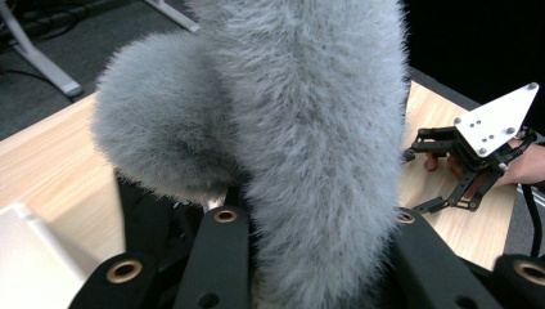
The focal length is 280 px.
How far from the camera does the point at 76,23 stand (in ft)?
5.066

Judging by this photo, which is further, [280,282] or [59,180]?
[59,180]

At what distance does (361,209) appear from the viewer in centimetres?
6.4

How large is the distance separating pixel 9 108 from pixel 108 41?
1.906 ft

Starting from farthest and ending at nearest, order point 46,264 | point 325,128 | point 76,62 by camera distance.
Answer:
point 76,62
point 46,264
point 325,128

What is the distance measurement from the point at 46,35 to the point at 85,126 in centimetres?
153.5

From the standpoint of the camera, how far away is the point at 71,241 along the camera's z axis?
0.304 metres

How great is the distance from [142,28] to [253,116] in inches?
73.28

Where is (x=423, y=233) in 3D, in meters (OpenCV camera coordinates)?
(0.038, 0.020, 0.070)

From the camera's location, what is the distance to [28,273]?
24.3cm

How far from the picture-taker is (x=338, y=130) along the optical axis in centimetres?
6.3

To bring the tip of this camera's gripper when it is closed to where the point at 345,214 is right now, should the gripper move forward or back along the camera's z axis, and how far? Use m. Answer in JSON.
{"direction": "back", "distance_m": 0.050}

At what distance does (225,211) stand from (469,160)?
0.377 m

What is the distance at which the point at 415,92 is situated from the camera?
546 millimetres

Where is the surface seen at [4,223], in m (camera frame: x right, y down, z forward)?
(-0.214, 0.055, 0.222)

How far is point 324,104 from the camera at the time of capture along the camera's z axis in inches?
2.45

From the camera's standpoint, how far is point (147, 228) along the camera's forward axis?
299 millimetres

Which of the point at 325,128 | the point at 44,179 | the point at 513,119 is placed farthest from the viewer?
the point at 44,179

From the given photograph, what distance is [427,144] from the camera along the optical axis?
0.388 m

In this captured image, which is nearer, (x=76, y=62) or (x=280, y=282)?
(x=280, y=282)

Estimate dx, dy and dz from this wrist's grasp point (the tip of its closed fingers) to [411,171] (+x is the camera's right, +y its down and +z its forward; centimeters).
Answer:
(20.5, 1.9, 31.6)

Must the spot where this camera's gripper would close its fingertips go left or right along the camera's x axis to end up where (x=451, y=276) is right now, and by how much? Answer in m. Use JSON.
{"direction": "right", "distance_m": 0.026}

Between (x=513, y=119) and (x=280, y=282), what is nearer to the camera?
(x=280, y=282)

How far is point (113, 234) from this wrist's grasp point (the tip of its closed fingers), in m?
0.288

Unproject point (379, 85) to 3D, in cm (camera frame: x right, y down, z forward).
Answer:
(2.5, -1.6, 6.4)

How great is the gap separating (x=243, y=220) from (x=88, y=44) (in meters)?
1.802

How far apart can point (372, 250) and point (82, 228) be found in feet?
1.144
